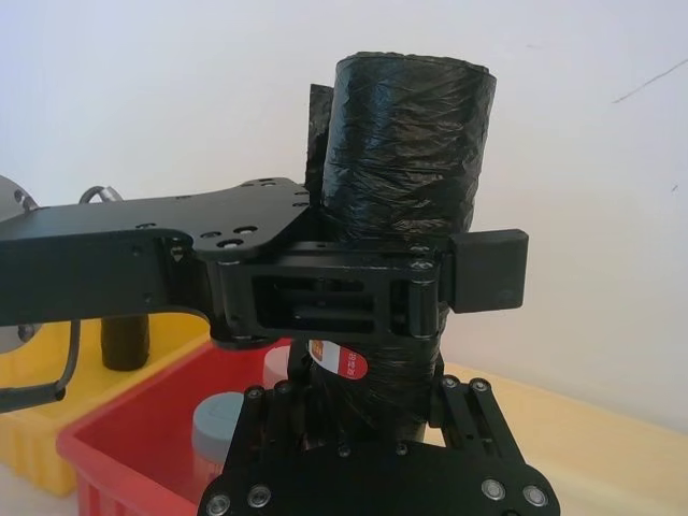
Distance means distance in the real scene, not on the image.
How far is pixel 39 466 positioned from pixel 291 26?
1.449 ft

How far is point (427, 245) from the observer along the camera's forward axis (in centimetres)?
11.6

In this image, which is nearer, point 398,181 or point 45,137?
point 398,181

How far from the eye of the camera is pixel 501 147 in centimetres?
37.4

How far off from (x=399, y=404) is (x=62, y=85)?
0.696 metres

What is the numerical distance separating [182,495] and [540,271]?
1.172 feet

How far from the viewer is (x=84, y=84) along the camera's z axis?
1.918ft

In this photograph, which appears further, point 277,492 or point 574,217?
point 574,217

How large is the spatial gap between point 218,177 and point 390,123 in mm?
463

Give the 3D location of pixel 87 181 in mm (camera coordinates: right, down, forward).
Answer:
(-388, -118, 644)

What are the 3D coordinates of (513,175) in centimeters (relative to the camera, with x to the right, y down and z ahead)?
(15.4, -7.4, 37.7)

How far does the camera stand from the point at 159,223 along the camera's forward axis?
4.18 inches

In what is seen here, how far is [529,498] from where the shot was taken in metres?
0.097

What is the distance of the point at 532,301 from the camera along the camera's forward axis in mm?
403

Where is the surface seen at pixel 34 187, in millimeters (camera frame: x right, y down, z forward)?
(-512, -118, 701)

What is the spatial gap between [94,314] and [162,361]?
11.16 inches

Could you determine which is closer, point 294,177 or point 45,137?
point 294,177

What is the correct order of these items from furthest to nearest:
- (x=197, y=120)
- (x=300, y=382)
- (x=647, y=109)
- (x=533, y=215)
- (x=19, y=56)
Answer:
(x=19, y=56)
(x=197, y=120)
(x=533, y=215)
(x=647, y=109)
(x=300, y=382)

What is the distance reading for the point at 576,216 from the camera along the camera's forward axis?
36.4 centimetres

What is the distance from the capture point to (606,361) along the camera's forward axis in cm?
38.8

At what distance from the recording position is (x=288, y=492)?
3.94 inches

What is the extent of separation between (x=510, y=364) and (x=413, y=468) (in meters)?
0.359

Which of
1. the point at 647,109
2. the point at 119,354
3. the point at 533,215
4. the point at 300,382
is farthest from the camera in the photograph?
the point at 119,354
